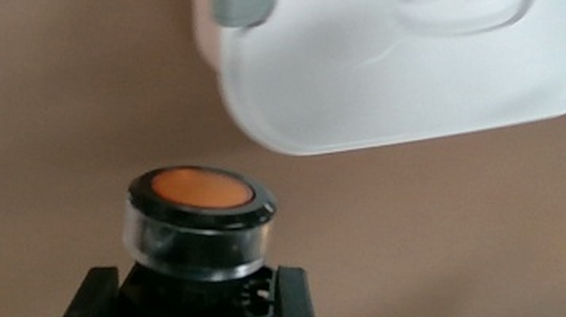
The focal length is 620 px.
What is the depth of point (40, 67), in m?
0.467
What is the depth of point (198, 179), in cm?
15.6
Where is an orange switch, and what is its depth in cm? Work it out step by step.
Location: (196, 220)
Edge pixels: (127, 214), (267, 234)
Size in the image = sqrt((267 - 127)**2 + (234 - 214)**2) = 141 px
Physical size ~ 3.3 cm
Distance = focal length * physical size / size in the image = 620 * 3.3 / 141 = 14.5 cm
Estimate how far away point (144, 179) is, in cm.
15.1
